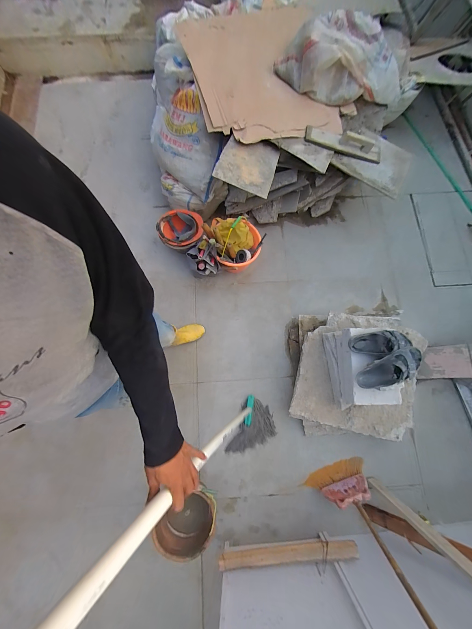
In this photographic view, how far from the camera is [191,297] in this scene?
1416 millimetres

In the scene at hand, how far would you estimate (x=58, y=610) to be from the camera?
9.09 inches

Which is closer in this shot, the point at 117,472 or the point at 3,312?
the point at 3,312

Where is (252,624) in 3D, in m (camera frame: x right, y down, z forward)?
(0.059, 1.095, 0.787)

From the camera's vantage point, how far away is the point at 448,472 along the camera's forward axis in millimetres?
1246

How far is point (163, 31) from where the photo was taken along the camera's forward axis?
134.3 centimetres

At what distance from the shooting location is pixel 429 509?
1.157m

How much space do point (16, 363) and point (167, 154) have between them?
1.377 metres

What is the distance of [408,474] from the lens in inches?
46.78

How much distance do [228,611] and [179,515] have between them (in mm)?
385

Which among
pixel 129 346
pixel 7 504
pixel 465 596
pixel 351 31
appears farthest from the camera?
pixel 7 504

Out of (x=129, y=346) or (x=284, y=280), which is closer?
(x=129, y=346)

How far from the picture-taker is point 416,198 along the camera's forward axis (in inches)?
61.12

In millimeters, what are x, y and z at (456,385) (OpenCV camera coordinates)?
(1256, 405, 1266)

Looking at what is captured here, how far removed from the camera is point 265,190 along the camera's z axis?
1.097 meters

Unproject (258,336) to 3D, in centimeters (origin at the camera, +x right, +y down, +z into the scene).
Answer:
(13.5, 13.5, 136.6)

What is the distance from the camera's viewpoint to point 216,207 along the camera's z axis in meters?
1.446

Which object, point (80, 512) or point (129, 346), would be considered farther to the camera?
point (80, 512)

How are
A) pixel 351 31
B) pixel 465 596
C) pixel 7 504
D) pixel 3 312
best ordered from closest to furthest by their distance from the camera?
pixel 3 312 → pixel 465 596 → pixel 351 31 → pixel 7 504

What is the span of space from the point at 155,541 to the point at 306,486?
0.768 metres

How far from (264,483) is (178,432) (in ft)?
3.297

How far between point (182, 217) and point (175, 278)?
0.373m

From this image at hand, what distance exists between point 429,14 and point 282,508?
3.284 metres
